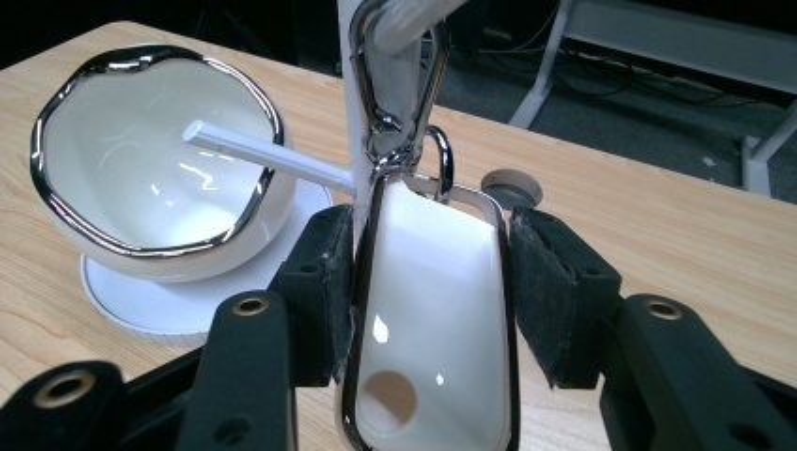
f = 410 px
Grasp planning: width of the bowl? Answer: 132 mm
